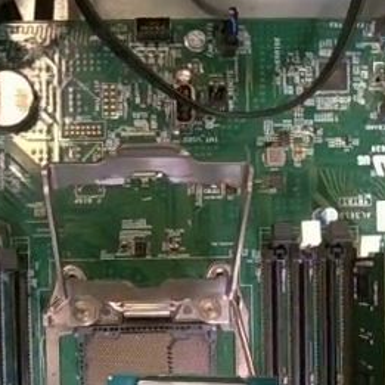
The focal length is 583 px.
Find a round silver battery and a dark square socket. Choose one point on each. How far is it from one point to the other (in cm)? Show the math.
Round silver battery: at (6, 97), depth ≈ 21.1 cm
Dark square socket: at (142, 357), depth ≈ 21.5 cm
Gap in the image plane ≈ 10.7 cm
Depth gap = 21.5 - 21.1 = 0.4 cm
Straight-line distance = sqrt(gap in the image plane^2 + depth gap^2) = sqrt(10.7^2 + 0.4^2) = 10.7 cm
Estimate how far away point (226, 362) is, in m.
0.218
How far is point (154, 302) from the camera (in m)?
0.211
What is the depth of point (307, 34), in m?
0.217
